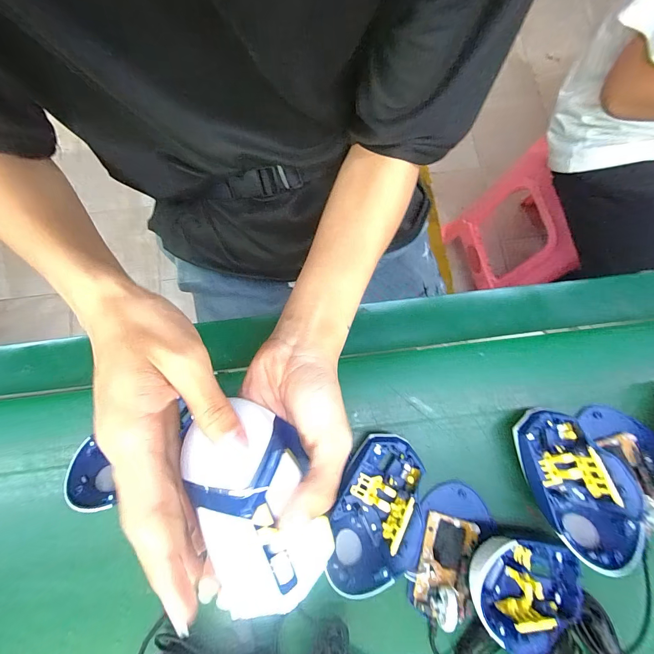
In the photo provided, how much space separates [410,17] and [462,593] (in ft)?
1.38

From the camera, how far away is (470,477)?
0.30 meters

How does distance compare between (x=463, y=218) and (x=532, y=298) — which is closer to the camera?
(x=532, y=298)

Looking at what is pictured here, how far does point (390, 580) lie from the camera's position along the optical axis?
0.26 m

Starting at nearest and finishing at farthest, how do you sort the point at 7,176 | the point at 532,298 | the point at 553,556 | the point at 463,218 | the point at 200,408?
the point at 200,408 → the point at 7,176 → the point at 553,556 → the point at 532,298 → the point at 463,218

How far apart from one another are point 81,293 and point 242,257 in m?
0.20

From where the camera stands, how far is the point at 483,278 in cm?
93.0

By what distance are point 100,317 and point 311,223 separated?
228mm

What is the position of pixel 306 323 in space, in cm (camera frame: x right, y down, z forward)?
(-1.5, -0.3, 23.9)

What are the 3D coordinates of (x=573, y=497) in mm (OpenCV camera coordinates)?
(215, 148, 285)

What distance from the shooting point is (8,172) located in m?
0.24

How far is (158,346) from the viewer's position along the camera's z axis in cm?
17.0

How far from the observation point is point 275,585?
0.18 meters

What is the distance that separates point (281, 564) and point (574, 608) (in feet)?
0.85

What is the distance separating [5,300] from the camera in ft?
3.55

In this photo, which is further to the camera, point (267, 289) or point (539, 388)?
point (267, 289)

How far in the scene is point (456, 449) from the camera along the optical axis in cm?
31.0

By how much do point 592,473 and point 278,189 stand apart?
392 millimetres

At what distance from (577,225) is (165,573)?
786 millimetres

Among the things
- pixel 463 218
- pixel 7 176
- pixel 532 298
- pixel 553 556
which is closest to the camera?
pixel 7 176

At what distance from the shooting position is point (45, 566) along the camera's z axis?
289 mm

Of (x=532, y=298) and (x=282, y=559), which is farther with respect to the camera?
(x=532, y=298)

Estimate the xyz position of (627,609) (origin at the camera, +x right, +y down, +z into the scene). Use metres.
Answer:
(0.248, 0.233, 0.269)
